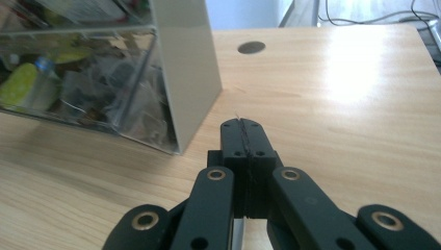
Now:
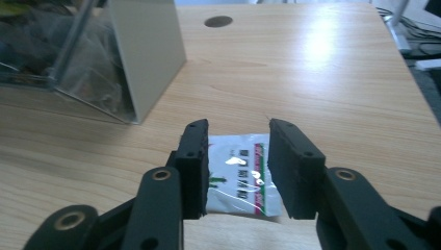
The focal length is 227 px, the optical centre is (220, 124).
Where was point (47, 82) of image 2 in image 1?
[112, 129]
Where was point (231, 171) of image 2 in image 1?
hidden
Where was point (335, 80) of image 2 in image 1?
[371, 114]
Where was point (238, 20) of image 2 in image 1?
[271, 46]
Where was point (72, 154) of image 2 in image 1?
[123, 181]
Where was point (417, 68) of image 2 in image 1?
out of view
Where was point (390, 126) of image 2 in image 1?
[433, 168]
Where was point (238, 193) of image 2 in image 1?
hidden
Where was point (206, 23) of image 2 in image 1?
[239, 49]
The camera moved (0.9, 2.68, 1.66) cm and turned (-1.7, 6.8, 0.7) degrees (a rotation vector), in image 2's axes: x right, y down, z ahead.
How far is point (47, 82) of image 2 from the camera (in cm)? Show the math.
In image 1: (112, 129)
Lens distortion: small
Corrected for the turn = (112, 129) rotated by (1.7, -6.8, -0.7) degrees = (77, 124)
Parallax in y = 124 - 82 = 42 px
Pixels from centre = 124 - 124 = 0 px
Depth = (focal length * move down - pixels from centre * move ahead) / parallax = (227 * 2.68 - 0 * 1.66) / 42 = (608.36 - 0) / 42 = 608.36 / 42 = 14.5 cm
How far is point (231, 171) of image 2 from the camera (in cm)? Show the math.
In image 1: hidden, so can't triangulate
Estimated depth: about 17.1 cm
